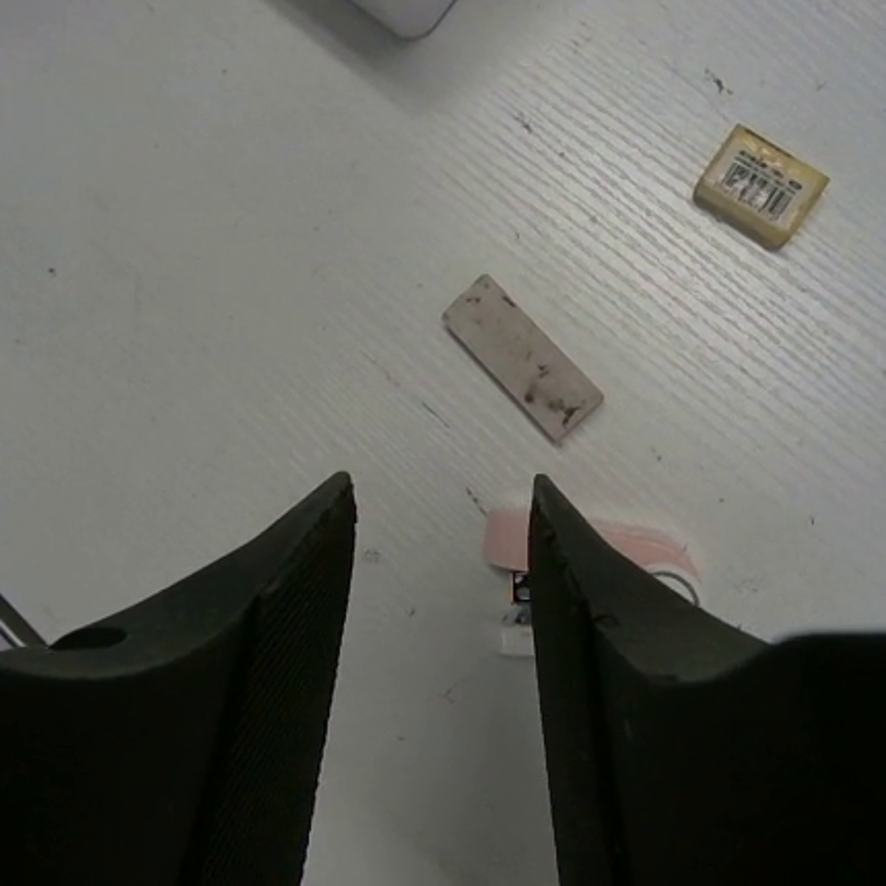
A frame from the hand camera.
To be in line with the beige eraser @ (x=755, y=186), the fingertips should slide 3.5 inches to the right.
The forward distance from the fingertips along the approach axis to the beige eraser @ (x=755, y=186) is 4.7 inches.
